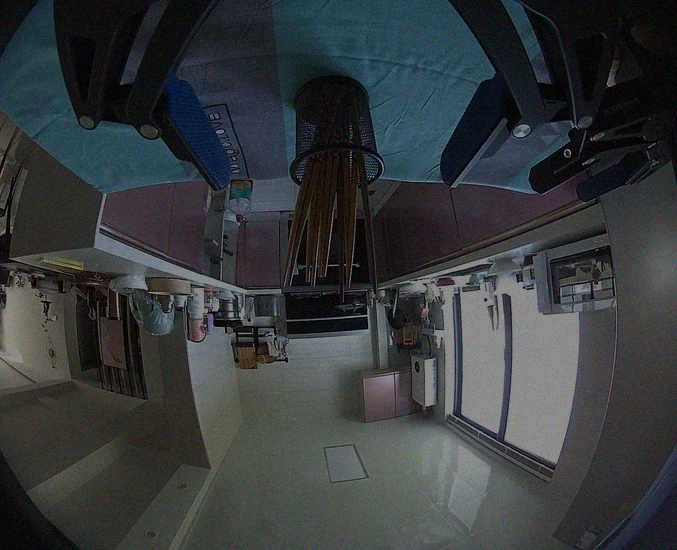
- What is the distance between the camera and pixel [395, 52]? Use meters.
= 0.18
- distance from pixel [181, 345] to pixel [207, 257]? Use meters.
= 0.67
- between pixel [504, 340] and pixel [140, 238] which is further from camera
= pixel [504, 340]
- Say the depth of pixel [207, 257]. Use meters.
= 1.55
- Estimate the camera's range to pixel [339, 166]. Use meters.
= 0.26
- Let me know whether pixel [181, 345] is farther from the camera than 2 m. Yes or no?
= no
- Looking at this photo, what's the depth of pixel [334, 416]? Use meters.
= 2.71
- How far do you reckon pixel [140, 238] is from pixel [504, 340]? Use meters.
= 2.24
